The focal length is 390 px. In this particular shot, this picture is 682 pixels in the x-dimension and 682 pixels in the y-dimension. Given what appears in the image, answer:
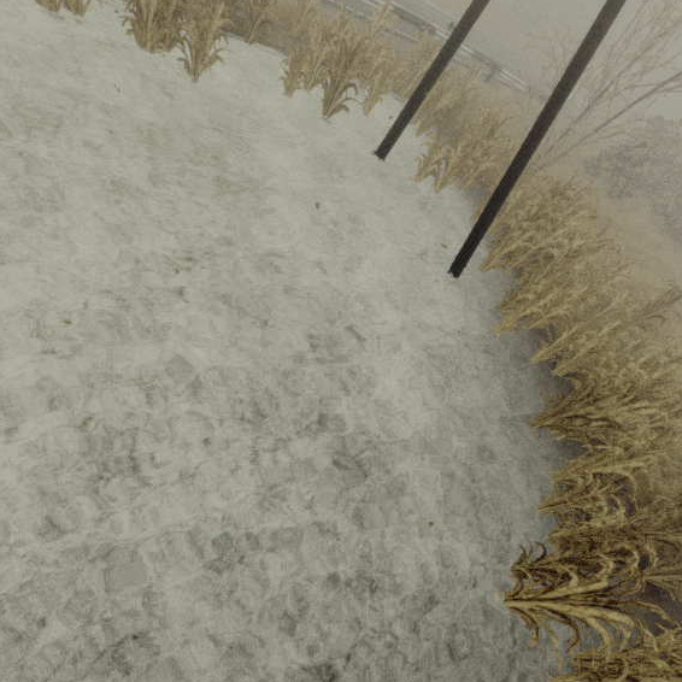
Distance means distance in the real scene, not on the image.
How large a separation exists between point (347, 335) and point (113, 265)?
3.42 meters

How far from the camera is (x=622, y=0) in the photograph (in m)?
5.59

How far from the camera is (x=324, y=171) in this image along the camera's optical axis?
8.59 m

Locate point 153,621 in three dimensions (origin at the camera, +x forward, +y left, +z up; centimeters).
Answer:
(339, 166, -249)

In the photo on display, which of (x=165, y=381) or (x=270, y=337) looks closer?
(x=165, y=381)

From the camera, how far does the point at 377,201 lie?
8.88 m

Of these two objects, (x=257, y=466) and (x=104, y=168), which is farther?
(x=104, y=168)

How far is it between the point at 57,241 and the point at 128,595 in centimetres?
424

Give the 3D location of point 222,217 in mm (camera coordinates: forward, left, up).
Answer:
(6492, 1973, 2048)

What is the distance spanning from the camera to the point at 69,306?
4.61 meters

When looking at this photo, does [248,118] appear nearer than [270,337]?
No

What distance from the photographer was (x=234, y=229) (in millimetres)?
6457

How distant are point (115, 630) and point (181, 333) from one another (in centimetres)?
313

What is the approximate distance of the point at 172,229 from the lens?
5905 millimetres

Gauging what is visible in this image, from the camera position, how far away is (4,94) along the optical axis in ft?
19.3

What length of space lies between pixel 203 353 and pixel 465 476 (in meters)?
4.17

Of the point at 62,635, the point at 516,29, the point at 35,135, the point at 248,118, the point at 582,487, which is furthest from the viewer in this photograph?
the point at 516,29

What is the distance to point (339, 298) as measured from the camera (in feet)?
21.8

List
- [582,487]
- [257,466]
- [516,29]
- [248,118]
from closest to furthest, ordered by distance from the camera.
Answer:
[257,466], [582,487], [248,118], [516,29]

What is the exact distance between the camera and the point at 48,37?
6.99 meters

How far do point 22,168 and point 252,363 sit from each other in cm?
410

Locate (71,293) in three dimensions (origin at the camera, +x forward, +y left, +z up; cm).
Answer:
(471, 325, 57)
